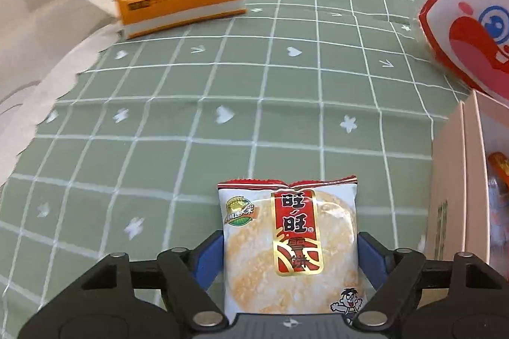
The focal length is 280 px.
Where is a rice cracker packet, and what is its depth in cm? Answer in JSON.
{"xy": [290, 237], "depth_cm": 12.6}
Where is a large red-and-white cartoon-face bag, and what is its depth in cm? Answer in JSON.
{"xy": [506, 24], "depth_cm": 18.1}
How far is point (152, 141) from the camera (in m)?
0.202
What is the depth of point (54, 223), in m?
0.158
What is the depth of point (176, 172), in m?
0.190
